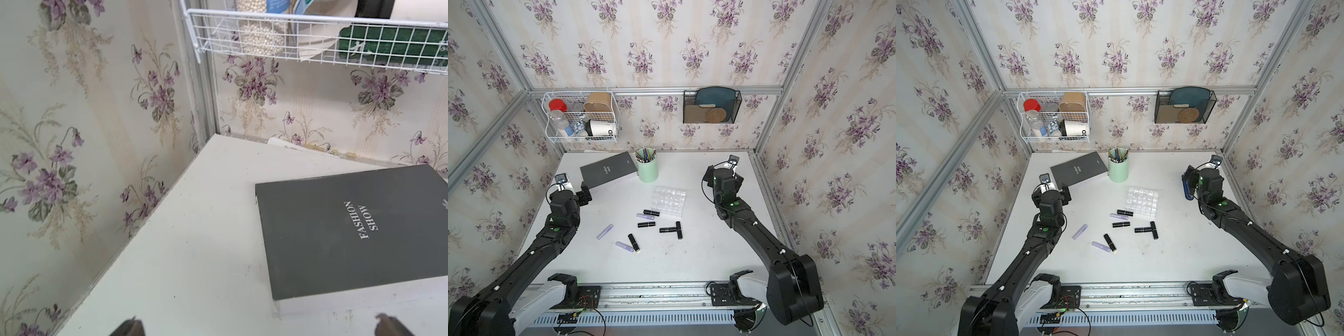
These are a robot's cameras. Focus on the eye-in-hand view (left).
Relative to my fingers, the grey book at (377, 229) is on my right.
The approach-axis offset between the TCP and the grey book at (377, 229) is 21 cm.
